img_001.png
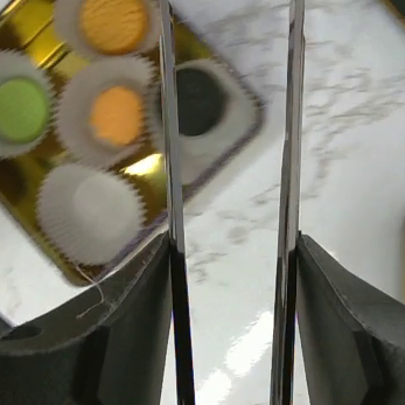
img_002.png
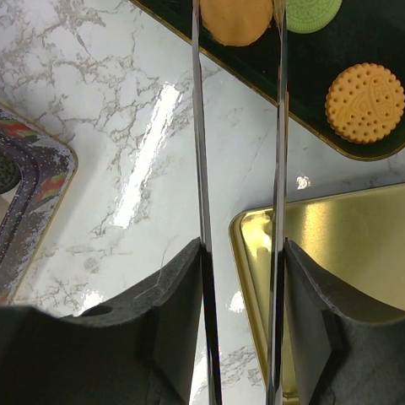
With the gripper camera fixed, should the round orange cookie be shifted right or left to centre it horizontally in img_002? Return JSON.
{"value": "left"}

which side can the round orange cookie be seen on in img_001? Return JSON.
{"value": "left"}

